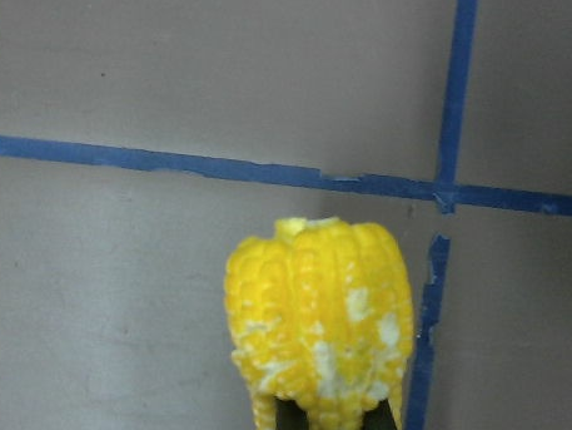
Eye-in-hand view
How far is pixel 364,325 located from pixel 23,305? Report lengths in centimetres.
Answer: 21.2
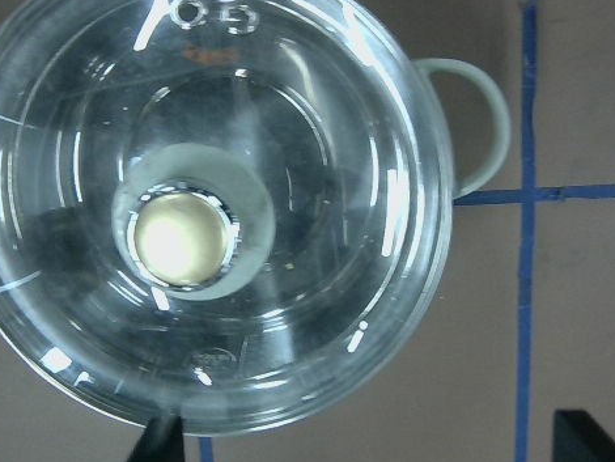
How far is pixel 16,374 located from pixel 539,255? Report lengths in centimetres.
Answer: 39.9
